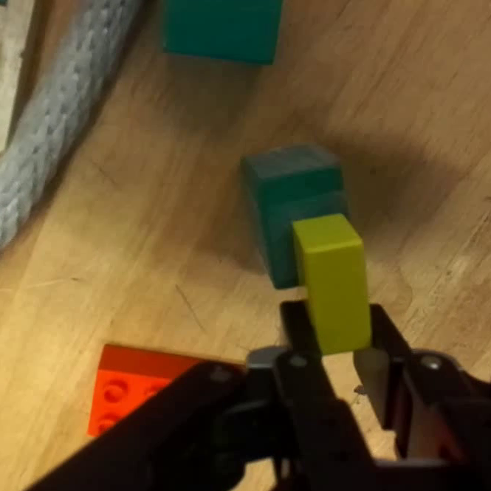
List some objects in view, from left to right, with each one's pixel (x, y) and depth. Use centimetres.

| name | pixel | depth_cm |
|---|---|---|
| red toy brick | [126, 378] | 20.8 |
| green block | [241, 30] | 15.9 |
| green block | [283, 187] | 16.2 |

